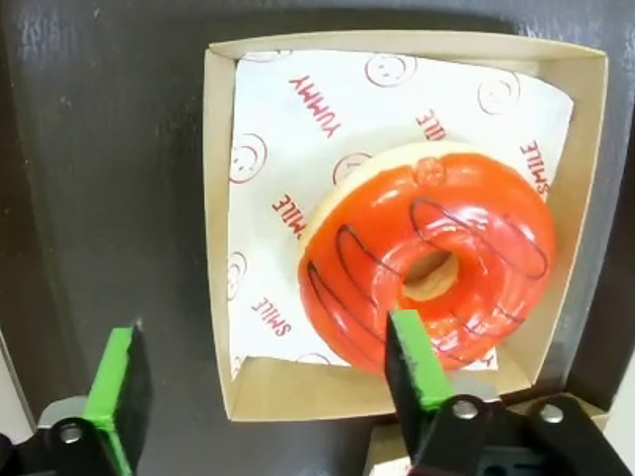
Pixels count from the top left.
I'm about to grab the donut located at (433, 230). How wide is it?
8.5 centimetres
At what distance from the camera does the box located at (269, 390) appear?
21.0 centimetres
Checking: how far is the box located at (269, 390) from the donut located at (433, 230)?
9.2 centimetres
